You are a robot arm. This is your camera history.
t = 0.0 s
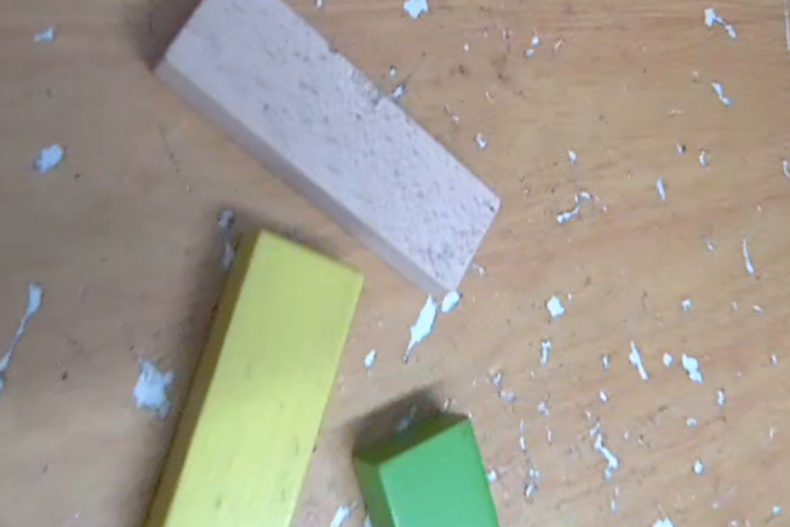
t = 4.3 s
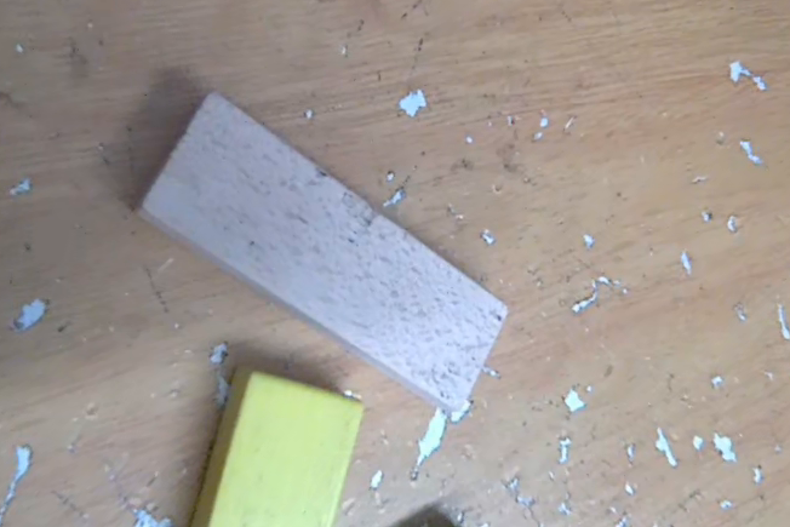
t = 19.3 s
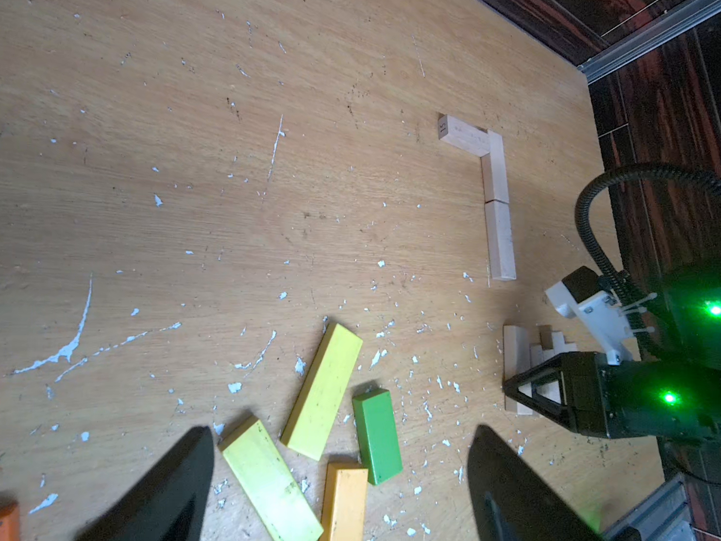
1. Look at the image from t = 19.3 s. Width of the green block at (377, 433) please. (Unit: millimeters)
33 mm
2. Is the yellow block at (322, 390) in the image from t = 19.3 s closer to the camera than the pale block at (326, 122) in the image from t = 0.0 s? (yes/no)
no
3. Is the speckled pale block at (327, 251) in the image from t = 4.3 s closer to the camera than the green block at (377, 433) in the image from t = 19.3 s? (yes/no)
yes
